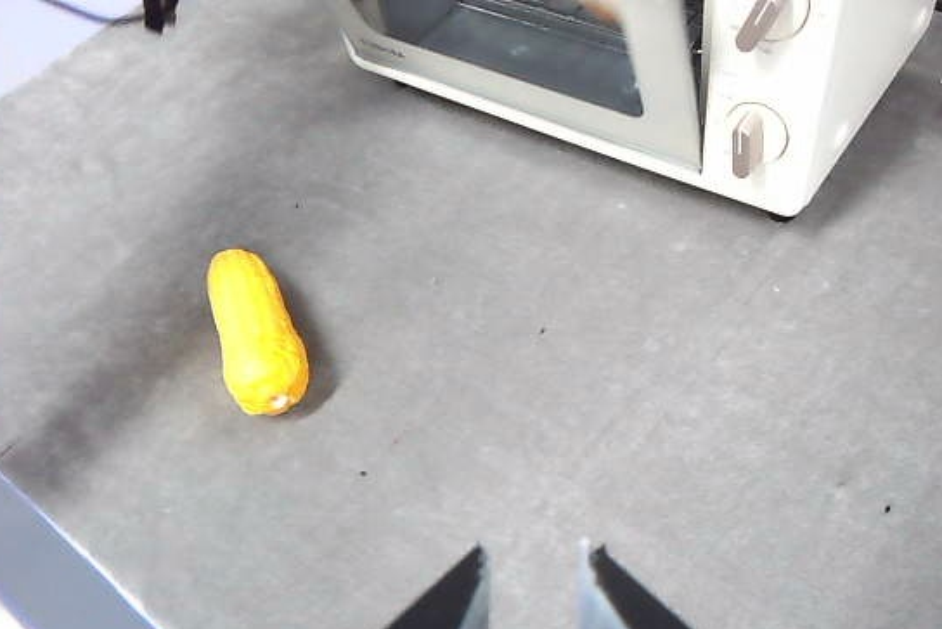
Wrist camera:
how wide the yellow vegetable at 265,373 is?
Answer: 40 mm
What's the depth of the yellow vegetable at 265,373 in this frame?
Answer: 432 mm
